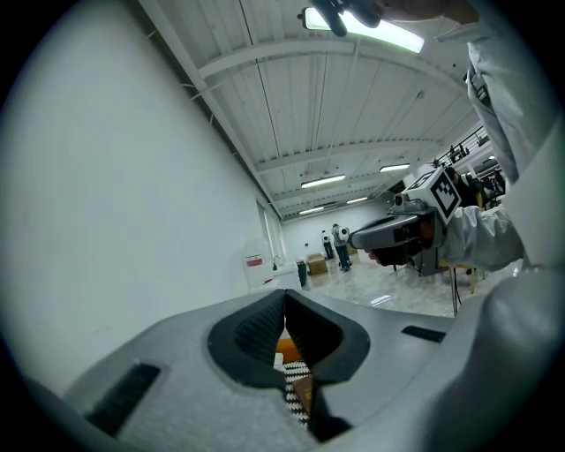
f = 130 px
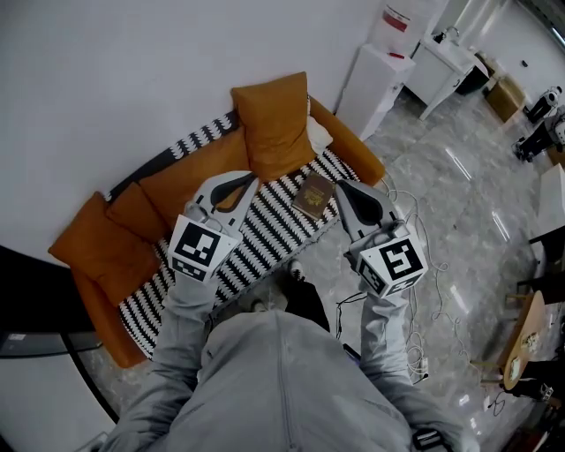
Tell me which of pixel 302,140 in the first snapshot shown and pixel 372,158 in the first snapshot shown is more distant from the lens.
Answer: pixel 372,158 in the first snapshot shown
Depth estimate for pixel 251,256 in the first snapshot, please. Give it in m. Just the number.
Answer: 1.28
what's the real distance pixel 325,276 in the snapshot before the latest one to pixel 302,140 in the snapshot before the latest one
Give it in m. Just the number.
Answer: 3.58
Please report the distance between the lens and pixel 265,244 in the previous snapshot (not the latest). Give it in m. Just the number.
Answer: 1.36
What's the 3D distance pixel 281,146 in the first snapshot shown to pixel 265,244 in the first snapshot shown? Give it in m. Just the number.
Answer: 1.76
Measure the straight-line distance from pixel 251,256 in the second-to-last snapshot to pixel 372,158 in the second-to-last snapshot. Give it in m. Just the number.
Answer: 3.79
